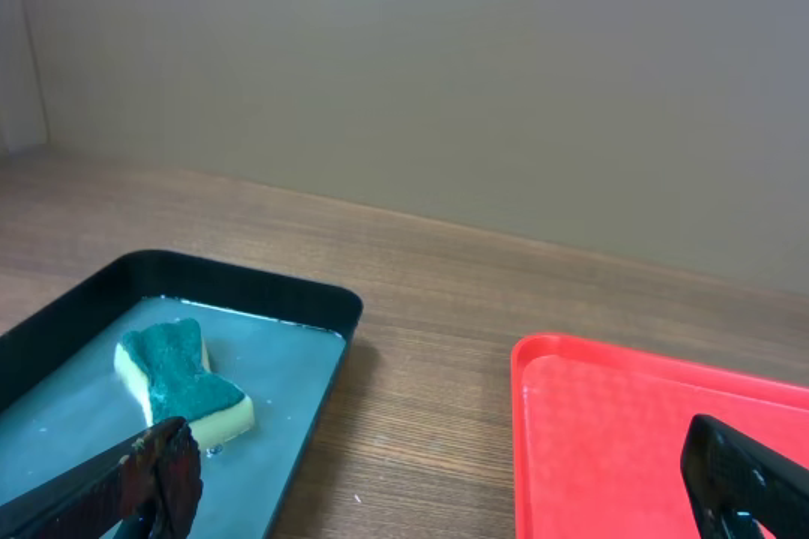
jaw tip to the tray @ [608, 399] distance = 32.3 cm
